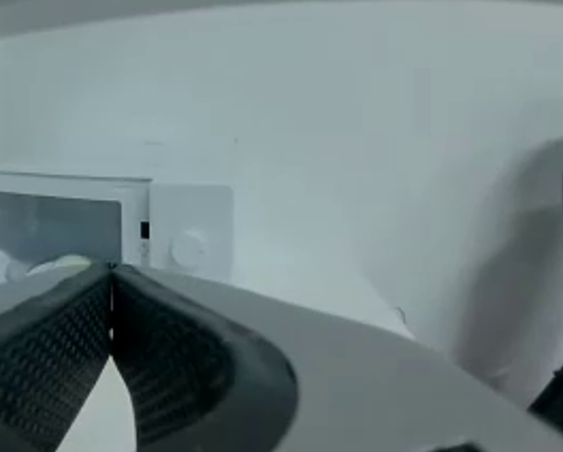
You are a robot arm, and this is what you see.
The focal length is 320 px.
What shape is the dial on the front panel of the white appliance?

The dial is round.

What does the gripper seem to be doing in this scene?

Possibly approaching a microwave

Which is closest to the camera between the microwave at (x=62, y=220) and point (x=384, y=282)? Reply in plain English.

Checking the microwave at (x=62, y=220) against point (x=384, y=282), the one with less depth is the microwave at (x=62, y=220).

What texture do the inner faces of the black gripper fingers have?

A grid-like, perforated texture

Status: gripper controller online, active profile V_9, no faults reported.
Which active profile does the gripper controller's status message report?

V_9

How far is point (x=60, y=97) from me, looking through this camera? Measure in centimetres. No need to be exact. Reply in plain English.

The camera is separated from point (x=60, y=97) by 54 cm.

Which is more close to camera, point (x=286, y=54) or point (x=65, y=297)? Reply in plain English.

From the camera's viewpoint, the closer of point (x=286, y=54) and point (x=65, y=297) is point (x=65, y=297).

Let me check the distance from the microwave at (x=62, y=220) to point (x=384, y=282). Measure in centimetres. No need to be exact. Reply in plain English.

Measured in 3D, the distance from the microwave at (x=62, y=220) to point (x=384, y=282) is 70 cm.

